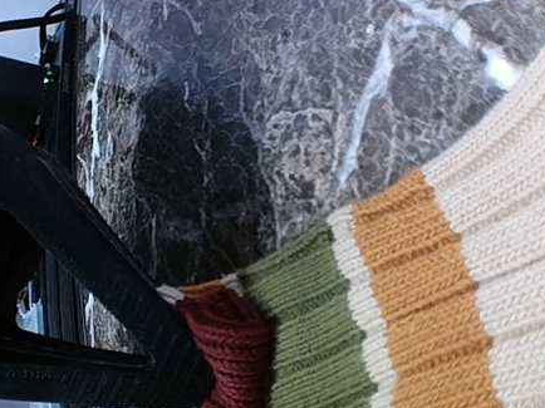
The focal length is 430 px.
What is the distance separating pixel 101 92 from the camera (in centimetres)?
22.5

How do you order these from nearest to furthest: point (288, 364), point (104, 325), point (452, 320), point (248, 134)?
point (452, 320)
point (288, 364)
point (248, 134)
point (104, 325)

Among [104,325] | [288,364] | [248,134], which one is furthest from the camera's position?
[104,325]

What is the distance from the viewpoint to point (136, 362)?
0.302 feet

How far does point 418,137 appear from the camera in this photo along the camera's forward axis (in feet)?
0.259

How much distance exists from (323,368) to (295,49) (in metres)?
0.078

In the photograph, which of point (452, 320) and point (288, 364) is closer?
point (452, 320)

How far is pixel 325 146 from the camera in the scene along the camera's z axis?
0.096m

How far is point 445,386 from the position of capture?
2.24 inches

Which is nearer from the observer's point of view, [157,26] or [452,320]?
[452,320]

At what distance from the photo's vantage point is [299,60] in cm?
10.7

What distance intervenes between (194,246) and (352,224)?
0.211 ft

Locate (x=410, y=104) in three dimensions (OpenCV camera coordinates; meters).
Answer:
(0.027, -0.020, 0.081)

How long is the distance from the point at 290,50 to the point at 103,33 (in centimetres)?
18.9

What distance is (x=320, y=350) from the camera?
0.075m

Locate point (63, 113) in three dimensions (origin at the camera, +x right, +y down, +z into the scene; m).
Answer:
(-0.139, -0.063, 0.261)

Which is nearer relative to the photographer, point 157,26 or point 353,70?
point 353,70

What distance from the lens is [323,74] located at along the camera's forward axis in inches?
3.93

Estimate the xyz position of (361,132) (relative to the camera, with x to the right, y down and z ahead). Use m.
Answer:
(0.019, -0.015, 0.089)

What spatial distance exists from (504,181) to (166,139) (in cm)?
12.1

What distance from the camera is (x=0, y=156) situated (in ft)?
0.243

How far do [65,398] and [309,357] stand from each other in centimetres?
5.5

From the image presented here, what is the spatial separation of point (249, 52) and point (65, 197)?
7.1 centimetres
